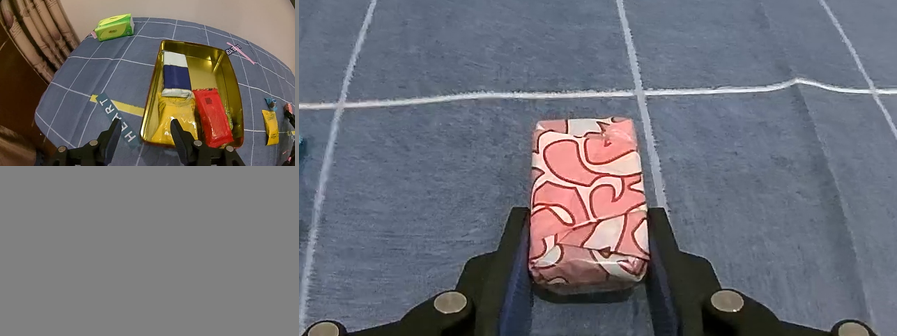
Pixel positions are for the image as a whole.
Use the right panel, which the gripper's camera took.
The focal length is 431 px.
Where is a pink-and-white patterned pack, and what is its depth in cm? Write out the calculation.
Location: (585, 201)
Edges: (530, 208), (645, 204)
Size in pixels = √((645 - 530)² + (208 - 204)²) = 115 px
Physical size ≈ 3.0 cm
Depth = focal length × physical size / size in pixels = 431 × 3.0 / 115 = 11.2 cm
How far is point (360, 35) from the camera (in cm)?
18.3
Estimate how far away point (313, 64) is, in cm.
17.2
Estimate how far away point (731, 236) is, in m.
0.138
